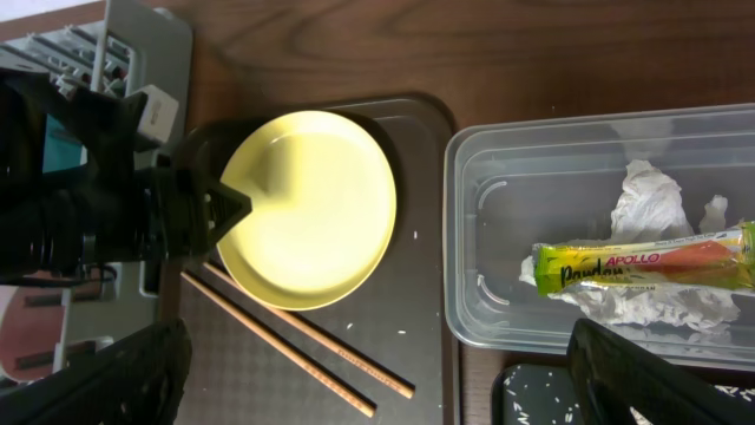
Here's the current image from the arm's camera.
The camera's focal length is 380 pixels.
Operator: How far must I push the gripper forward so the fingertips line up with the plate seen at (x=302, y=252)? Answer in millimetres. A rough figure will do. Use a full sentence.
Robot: To be level with the plate seen at (x=302, y=252), the gripper must still advance 245 millimetres.
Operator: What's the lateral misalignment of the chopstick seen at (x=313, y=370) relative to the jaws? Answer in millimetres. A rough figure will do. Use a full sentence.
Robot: Taken left-right from the claw, the chopstick seen at (x=313, y=370) is located 56 millimetres to the left.
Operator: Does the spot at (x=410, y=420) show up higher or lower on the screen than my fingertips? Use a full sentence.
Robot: In the image, the spot at (x=410, y=420) appears lower than the fingertips.
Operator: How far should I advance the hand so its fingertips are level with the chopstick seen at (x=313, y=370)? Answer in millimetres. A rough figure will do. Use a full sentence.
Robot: The approach-axis offset between the TCP and the chopstick seen at (x=313, y=370) is 182 millimetres.
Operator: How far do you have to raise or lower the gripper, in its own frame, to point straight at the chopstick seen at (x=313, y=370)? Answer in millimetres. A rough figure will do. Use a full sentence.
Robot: In the tool frame, the vertical correction needed to align with the chopstick seen at (x=313, y=370) is 203 millimetres down.
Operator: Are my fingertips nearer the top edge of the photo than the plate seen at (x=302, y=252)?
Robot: No.
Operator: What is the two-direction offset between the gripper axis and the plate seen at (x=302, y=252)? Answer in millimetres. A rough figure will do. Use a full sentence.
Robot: The in-plane displacement from the gripper axis to the plate seen at (x=302, y=252) amounts to 70 millimetres to the left and 117 millimetres down.
